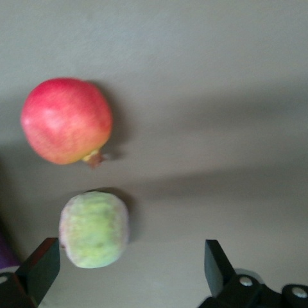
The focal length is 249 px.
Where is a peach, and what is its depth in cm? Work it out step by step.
Pixel: (94, 229)
Opposite edges: (94, 191), (94, 268)
Apparent size = 268 - 191 = 77 px
Actual size ≈ 7.6 cm
Distance = focal length × actual size / apparent size = 249 × 7.6 / 77 = 24.6 cm
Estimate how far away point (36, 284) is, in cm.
12.0
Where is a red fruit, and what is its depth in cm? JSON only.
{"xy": [67, 120], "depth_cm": 20.0}
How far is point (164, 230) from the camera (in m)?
0.293
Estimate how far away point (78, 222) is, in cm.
23.8
